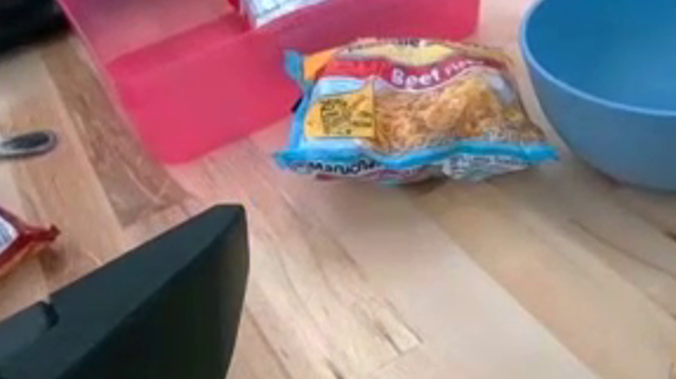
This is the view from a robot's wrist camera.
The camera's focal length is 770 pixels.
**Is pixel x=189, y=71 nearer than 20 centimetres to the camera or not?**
no

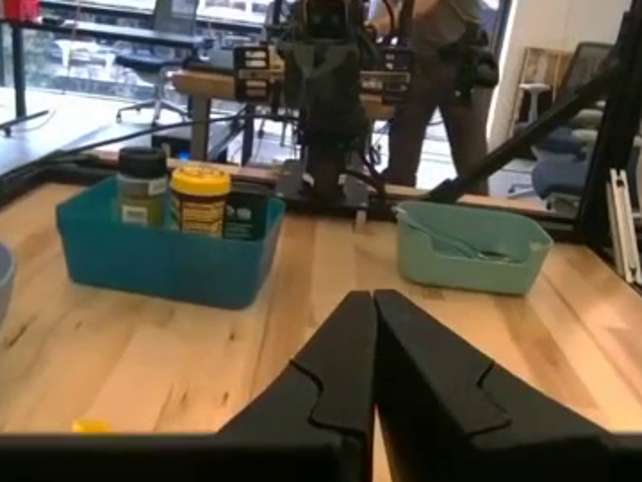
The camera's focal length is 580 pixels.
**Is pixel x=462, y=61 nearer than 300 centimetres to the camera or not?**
yes

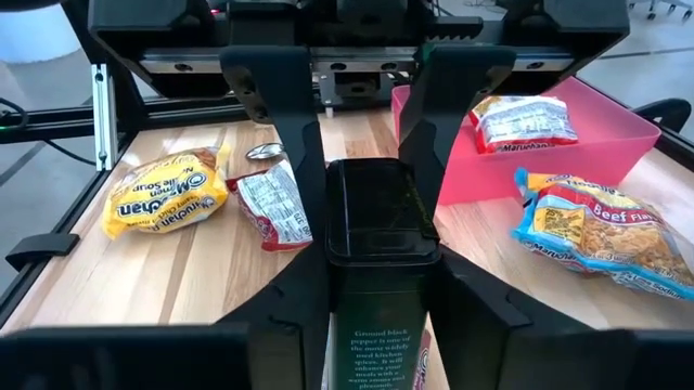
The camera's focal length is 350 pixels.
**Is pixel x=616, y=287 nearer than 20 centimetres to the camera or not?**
no

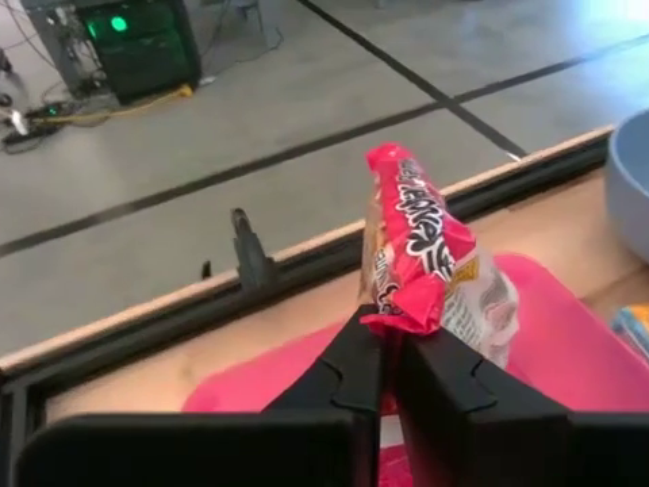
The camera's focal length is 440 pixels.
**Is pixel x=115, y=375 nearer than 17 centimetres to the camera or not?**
no

